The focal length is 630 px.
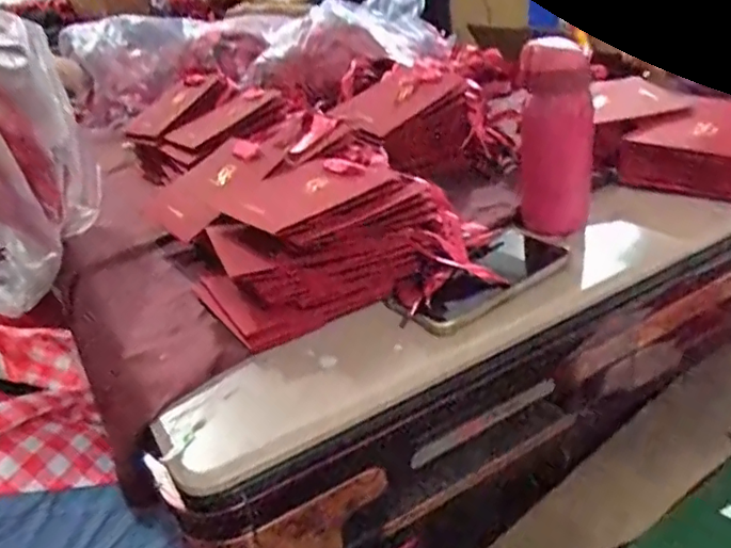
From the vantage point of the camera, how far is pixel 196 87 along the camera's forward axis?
0.908m

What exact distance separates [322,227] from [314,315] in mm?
75

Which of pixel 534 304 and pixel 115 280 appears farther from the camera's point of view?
pixel 115 280

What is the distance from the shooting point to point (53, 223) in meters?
0.740

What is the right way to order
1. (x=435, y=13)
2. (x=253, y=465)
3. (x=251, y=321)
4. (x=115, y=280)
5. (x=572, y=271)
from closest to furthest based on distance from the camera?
(x=253, y=465) → (x=251, y=321) → (x=572, y=271) → (x=115, y=280) → (x=435, y=13)

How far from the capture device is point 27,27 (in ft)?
2.238

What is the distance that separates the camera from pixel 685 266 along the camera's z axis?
0.571 meters

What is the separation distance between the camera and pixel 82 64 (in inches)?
42.30

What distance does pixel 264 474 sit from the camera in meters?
0.411

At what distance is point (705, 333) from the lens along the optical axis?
0.657 metres

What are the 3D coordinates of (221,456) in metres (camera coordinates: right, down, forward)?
(-0.096, 0.122, 0.419)

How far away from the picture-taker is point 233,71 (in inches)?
44.61

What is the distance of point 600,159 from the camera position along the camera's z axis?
0.703m

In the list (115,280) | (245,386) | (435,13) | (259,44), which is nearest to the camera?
(245,386)

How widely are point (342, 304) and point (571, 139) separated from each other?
0.866 ft

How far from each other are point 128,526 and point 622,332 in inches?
21.38

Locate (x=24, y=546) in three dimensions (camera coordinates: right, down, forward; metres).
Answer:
(-0.335, 0.267, 0.614)

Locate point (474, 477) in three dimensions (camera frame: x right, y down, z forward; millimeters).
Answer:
(91, 169, 522)

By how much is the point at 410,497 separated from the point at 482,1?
5.656 feet

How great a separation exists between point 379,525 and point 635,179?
1.551ft

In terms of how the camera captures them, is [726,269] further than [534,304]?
Yes

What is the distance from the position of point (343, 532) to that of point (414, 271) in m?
0.228

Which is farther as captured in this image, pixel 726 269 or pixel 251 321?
pixel 726 269
